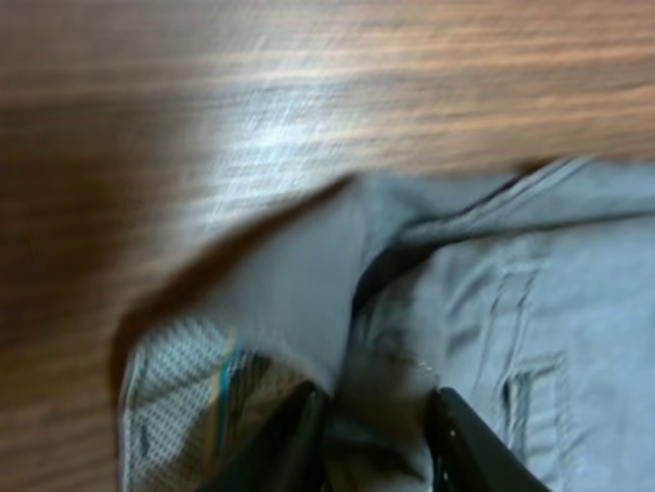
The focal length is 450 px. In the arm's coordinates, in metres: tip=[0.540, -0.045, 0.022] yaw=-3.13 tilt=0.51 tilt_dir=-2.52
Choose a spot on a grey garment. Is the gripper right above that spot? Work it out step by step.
Grey garment: at (586, 291)
Spot straight below the gripper: (363, 390)
Gap right in the picture ≈ 0.080 m
Gap up in the picture ≈ 0.013 m
Picture right, in the arm's axes = (cos(yaw), sin(yaw)) = (cos(-3.13), sin(-3.13)) = (-1.000, -0.012)
Picture up, in the arm's axes = (-sin(yaw), cos(yaw)) = (0.012, -1.000)
Move = gap right × picture right + gap up × picture up = 0.080 × (-1.000, -0.012) + 0.013 × (0.012, -1.000) = (-0.080, -0.014) m
Target = tip + move = (0.540, -0.045) + (-0.080, -0.014) = (0.460, -0.059) m
Distance to move = √((-0.080)² + (-0.014)²) = 0.081 m
Lined up (within 0.02 m)? 0.081 ≥ 0.02, so no
